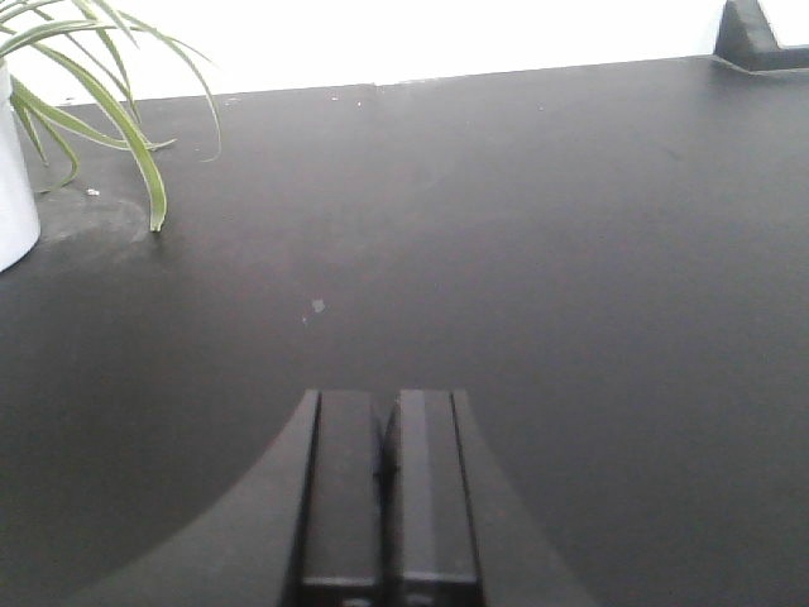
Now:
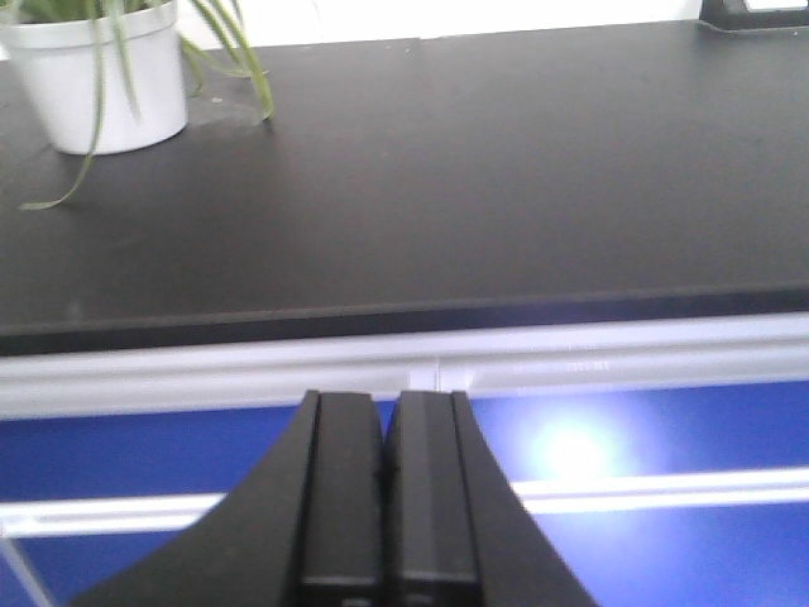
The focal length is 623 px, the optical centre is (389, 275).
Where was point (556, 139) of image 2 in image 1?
[575, 271]
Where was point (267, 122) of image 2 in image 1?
[156, 235]
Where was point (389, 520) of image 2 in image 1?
on the gripper
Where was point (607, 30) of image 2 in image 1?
[604, 73]
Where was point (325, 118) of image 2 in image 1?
[242, 224]
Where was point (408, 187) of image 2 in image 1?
[358, 384]
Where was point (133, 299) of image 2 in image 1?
out of view
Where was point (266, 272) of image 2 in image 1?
out of view
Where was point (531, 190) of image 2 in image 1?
[557, 395]
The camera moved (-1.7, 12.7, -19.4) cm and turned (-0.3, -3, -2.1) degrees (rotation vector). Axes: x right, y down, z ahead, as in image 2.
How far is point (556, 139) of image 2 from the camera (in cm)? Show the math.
Match in image 1: (575, 271)
Lens distortion: small
Corrected for the turn = (575, 271) rotated by (0.3, 3, 2.1) degrees = (611, 275)
Parallax in y = 275 - 139 = 136 px
Pixels from centre = 275 - 275 = 0 px
Depth = (focal length · move down - pixels from centre · move ahead) / parallax = (623 · 12.7 - 0 · (-19.4)) / 136 = (7912.1 - 0) / 136 = 7912.1 / 136 = 58.2 cm
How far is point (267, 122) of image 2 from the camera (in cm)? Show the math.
Match in image 1: (156, 235)
Lens distortion: small
Corrected for the turn = (156, 235) rotated by (0.3, 3, 2.1) degrees = (194, 225)
Parallax in y = 225 - 122 = 103 px
Pixels from centre = 225 - 275 = -50 px
Depth = (focal length · move down - pixels from centre · move ahead) / parallax = (623 · 12.7 - (-50) · (-19.4)) / 103 = (7912.1 - 970) / 103 = 6942.1 / 103 = 67.4 cm
